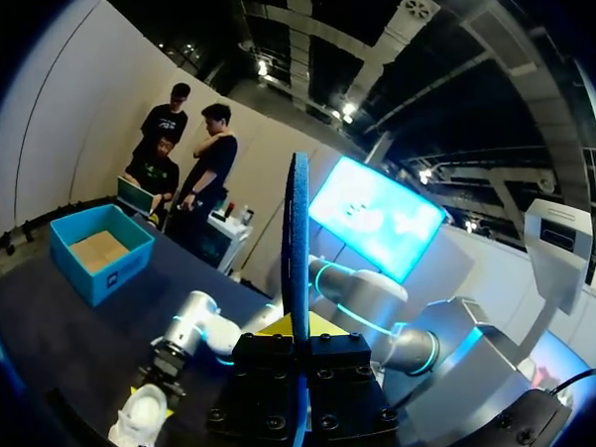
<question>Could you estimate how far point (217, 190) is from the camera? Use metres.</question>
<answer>Approximately 1.58 metres.</answer>
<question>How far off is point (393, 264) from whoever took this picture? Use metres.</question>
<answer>Approximately 1.45 metres.</answer>
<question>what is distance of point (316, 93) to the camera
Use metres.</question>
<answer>Approximately 5.05 metres.</answer>
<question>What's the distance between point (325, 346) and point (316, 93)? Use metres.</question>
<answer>Approximately 6.21 metres.</answer>
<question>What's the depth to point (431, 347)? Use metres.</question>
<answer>Approximately 0.36 metres.</answer>
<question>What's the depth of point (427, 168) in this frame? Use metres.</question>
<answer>Approximately 5.04 metres.</answer>
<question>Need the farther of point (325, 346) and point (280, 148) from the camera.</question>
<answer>Point (280, 148).</answer>
